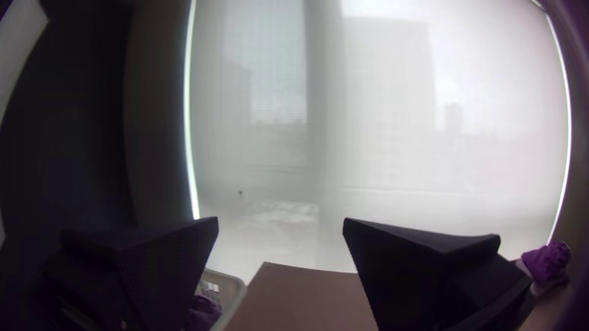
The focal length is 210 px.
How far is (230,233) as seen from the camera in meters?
0.796

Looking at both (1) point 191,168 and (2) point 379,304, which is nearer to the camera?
(2) point 379,304

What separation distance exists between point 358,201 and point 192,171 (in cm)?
64.3

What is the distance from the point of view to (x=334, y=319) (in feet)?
1.234

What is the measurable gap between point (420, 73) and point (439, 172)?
0.311 m

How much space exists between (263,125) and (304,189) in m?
0.242

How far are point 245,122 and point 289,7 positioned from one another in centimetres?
44.5

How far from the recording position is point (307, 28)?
1.867 feet

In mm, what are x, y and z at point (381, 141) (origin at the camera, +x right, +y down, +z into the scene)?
(303, -84, 572)

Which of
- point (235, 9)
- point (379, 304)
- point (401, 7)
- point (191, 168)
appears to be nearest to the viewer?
point (379, 304)

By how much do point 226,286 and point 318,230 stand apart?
346 mm

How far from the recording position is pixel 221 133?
0.740 meters

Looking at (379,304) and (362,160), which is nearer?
(379,304)

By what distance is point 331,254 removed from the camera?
0.674 metres

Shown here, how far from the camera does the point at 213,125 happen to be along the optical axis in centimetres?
74.7

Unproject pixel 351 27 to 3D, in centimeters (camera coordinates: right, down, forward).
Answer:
(22.6, -44.5, 52.7)

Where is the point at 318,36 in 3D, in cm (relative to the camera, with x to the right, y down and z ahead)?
(12.2, -42.1, 56.6)

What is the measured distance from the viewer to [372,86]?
0.551 meters

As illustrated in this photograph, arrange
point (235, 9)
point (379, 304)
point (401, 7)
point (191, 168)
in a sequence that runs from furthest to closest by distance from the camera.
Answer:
1. point (191, 168)
2. point (235, 9)
3. point (401, 7)
4. point (379, 304)

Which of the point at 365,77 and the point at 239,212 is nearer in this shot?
the point at 365,77

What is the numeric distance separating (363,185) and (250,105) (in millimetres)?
447

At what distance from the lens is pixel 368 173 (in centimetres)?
60.1

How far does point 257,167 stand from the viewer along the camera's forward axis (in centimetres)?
70.8
